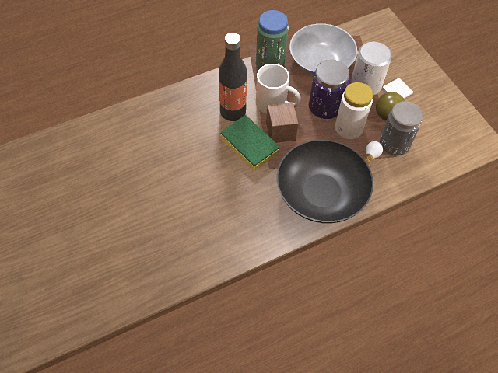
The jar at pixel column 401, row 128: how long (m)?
0.12 m

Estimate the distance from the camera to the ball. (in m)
1.28 m

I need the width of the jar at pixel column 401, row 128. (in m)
0.07 m

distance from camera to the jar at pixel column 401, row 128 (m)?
1.20 m

